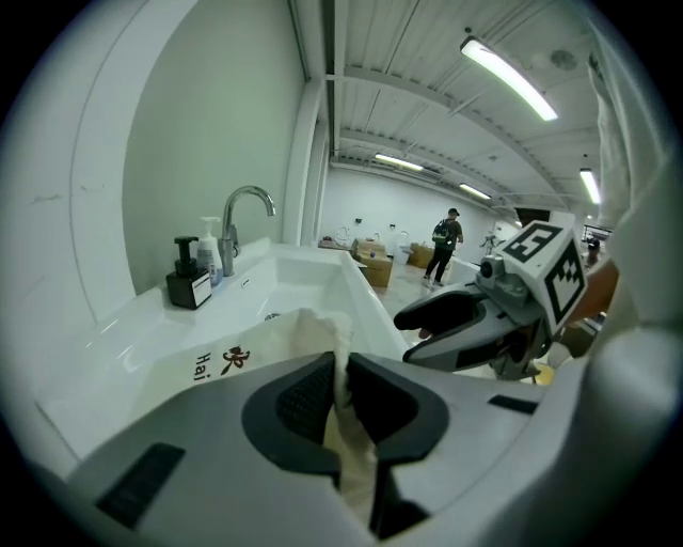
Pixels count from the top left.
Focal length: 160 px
does pixel column 358, row 171 sit closer to the lens than the person at column 442, row 246 does
[a] Yes
[b] No
b
does pixel column 390, row 182 sit closer to the lens than pixel column 196, row 222 does
[a] Yes
[b] No
b
does pixel column 223, row 291 sit closer to the lens than pixel column 399, row 218 does
[a] No
[b] Yes
b
does pixel column 267, row 263 sit closer to the lens than pixel column 203, row 312 does
[a] No
[b] Yes
a
What's the as-the-crow-flies distance from the person at column 442, row 246 to pixel column 203, row 312?
[a] 8.20 meters
[b] 3.78 meters
b
Find the real distance, not the image one, between pixel column 399, row 218 and pixel column 358, row 171.
[a] 1.95 meters
[b] 2.89 meters
a
Report the point-to-point distance between pixel column 267, row 263 and pixel column 390, row 182.
[a] 5.07 meters
[b] 3.26 meters
[c] 1.35 meters
[d] 2.09 meters
a
